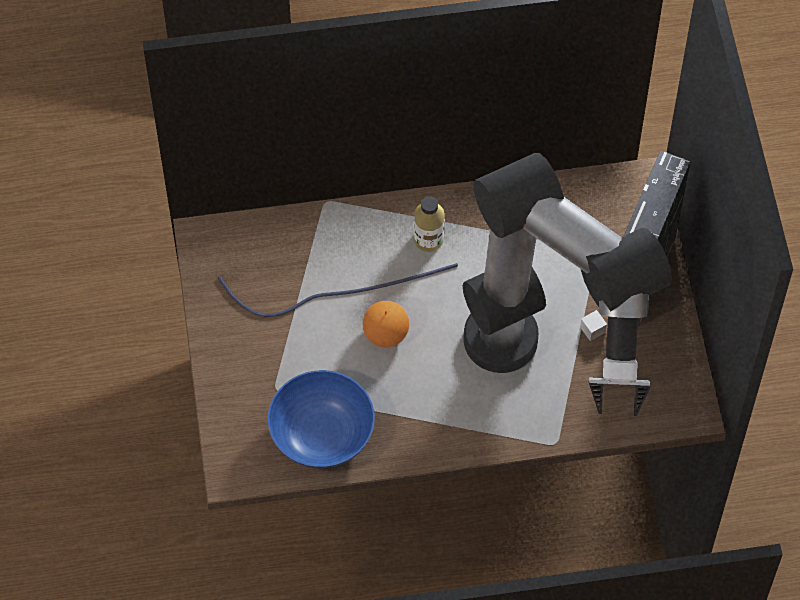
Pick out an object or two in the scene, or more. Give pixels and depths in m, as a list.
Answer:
- bottle (429, 225): 4.398 m
- cube (593, 325): 4.369 m

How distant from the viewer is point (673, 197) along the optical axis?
4.21 metres

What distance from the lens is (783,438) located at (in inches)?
209.28

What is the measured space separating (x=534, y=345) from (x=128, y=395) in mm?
1316

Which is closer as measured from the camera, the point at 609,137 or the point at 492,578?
the point at 609,137

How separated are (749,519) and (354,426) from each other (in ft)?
4.14

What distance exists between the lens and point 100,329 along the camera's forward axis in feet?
17.85

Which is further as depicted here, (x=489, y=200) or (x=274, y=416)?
(x=274, y=416)

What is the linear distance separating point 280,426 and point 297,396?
6.4 centimetres

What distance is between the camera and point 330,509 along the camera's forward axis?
17.179ft

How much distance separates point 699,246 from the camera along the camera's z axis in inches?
172.69

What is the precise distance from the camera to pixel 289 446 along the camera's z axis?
4.27 metres

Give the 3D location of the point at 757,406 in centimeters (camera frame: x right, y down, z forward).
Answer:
(77.6, 23.1, 535.2)

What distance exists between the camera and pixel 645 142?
18.612 feet

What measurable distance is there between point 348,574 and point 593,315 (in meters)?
1.06

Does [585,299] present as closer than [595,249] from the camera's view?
No

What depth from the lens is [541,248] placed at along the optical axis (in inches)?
176.43

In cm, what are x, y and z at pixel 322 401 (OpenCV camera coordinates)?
(-13.6, 17.8, 432.3)
